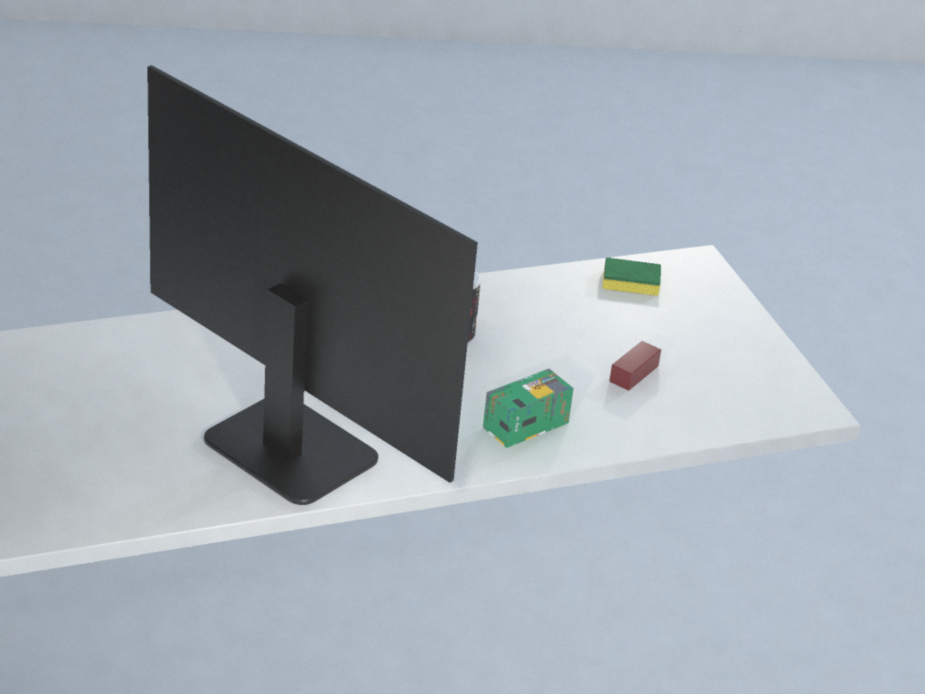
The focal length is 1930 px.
**Question:** How far off is the box @ (527, 407) from the monitor @ (307, 294)?
a. 1.43 m
b. 0.40 m
c. 0.21 m
d. 0.76 m
**Answer:** b. 0.40 m

**Question:** How far off is the block @ (635, 365) from the sponge @ (631, 276)?
a. 0.18 m
b. 0.12 m
c. 0.27 m
**Answer:** c. 0.27 m

**Question:** How far off is the point at (635, 273) from the point at (154, 306)?
a. 1.05 m
b. 1.51 m
**Answer:** b. 1.51 m

**Question:** How far off is the point at (619, 267) from the point at (301, 259)?
a. 0.41 m
b. 0.79 m
**Answer:** b. 0.79 m

**Question:** How far off is the point at (369, 428) from the point at (640, 312)?
a. 1.46 m
b. 0.70 m
**Answer:** b. 0.70 m

**Question:** The sponge @ (631, 276) closer than the point at (369, 428)?
a. No
b. Yes
**Answer:** a. No

**Question:** What depth does the camera see the block @ (635, 365) at?
a. 5.83 m
b. 3.00 m
c. 1.55 m
**Answer:** b. 3.00 m

